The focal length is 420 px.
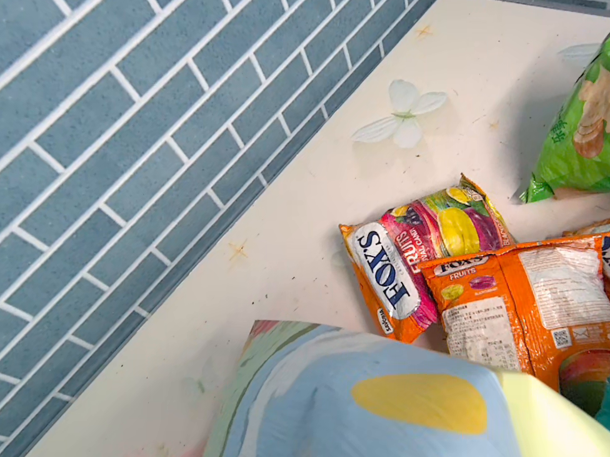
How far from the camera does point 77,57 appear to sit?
361mm

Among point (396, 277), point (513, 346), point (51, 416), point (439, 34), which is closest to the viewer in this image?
point (513, 346)

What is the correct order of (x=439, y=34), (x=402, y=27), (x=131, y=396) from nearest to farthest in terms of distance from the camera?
1. (x=131, y=396)
2. (x=439, y=34)
3. (x=402, y=27)

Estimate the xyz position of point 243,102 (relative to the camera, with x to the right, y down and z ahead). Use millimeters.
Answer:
(-71, -133, 491)

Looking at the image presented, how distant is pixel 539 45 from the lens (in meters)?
0.504

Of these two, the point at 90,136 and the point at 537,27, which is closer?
the point at 90,136

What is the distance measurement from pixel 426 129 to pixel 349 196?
0.119 meters

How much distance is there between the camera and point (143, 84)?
0.407 metres

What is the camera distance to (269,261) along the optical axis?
0.479 metres

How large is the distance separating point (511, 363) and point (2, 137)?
1.399 ft

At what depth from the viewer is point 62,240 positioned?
41.6 centimetres

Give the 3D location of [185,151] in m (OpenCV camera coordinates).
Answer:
(-0.131, -0.077, 0.466)

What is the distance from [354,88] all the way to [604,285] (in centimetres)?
41.0

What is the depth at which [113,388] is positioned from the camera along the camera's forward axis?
46.4 cm

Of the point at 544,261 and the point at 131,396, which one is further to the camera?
the point at 131,396

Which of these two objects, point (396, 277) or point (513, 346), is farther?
point (396, 277)

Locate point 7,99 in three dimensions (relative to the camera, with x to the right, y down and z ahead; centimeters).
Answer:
(-23.4, -9.4, 34.1)

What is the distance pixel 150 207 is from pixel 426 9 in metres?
0.490

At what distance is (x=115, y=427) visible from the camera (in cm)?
43.6

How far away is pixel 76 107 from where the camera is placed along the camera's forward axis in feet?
1.232

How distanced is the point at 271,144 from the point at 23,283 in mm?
306

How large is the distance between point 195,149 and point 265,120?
99 millimetres

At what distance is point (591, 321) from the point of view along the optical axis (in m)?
0.281
